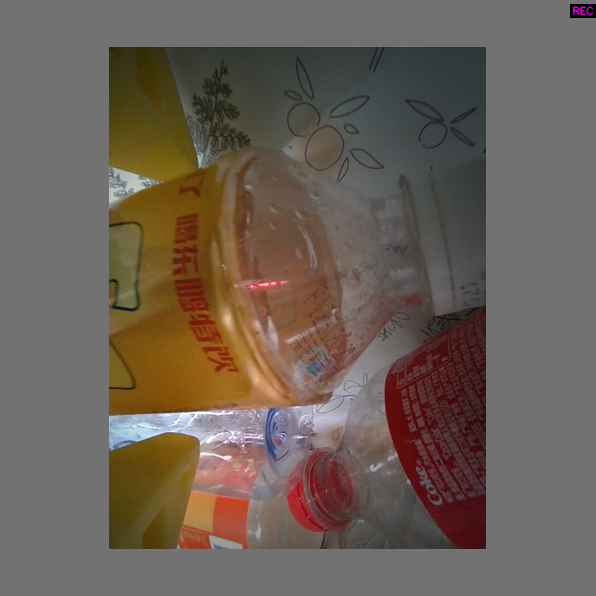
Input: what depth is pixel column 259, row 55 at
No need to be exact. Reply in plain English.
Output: The distance from the camera to pixel column 259, row 55 is 83 mm.
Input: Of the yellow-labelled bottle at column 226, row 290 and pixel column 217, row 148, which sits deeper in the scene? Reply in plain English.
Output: Between the yellow-labelled bottle at column 226, row 290 and pixel column 217, row 148, the one lying at greater depth is pixel column 217, row 148.
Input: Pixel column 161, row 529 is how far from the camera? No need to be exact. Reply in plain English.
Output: As far as I can tell, pixel column 161, row 529 is 70 mm from the camera.
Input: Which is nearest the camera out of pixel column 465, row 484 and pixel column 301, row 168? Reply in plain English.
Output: Checking pixel column 465, row 484 against pixel column 301, row 168, the one with less depth is pixel column 465, row 484.
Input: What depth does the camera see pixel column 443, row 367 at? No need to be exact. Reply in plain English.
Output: The depth at pixel column 443, row 367 is 82 mm.
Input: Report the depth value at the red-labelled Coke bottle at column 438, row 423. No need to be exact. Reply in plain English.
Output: The red-labelled Coke bottle at column 438, row 423 has a depth from the camera of 76 mm.
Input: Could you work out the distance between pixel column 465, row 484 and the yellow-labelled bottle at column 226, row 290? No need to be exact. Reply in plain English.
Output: Measured in 3D, the distance from pixel column 465, row 484 to the yellow-labelled bottle at column 226, row 290 is 69 mm.
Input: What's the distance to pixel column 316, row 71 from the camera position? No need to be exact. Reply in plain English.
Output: Pixel column 316, row 71 appears at a camera distance of 81 mm.
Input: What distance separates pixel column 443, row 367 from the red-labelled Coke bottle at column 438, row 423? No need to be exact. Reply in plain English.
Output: In the real scene, pixel column 443, row 367 and the red-labelled Coke bottle at column 438, row 423 are separated by 15 mm, point to point.
